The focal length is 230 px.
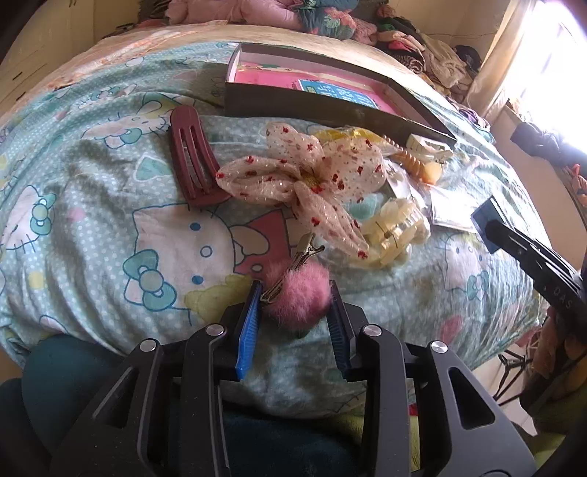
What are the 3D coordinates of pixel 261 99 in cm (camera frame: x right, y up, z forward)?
(-2.8, 11.9, 17.4)

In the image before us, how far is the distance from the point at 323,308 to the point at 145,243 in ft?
0.359

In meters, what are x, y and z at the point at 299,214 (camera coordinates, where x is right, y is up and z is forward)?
(0.004, 0.011, 0.129)

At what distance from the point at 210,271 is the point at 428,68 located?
2.018 m

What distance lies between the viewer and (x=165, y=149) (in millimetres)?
150

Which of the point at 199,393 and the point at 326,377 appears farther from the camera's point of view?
the point at 326,377

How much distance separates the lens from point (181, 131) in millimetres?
151

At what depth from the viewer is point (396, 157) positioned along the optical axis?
0.649ft

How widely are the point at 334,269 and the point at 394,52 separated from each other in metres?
1.846

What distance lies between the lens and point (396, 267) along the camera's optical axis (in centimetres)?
14.6

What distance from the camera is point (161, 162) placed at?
14.4 cm

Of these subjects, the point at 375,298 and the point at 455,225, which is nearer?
the point at 375,298

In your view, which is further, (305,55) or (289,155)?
(305,55)

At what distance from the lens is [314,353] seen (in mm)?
117

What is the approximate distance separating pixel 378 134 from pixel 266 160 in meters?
0.154

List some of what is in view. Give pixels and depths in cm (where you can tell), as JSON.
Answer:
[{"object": "bedspread", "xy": [91, 219]}, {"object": "pink pom-pom hair clip", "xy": [301, 293], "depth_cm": 9.9}]

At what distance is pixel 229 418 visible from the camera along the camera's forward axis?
0.336 feet

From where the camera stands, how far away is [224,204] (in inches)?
5.62
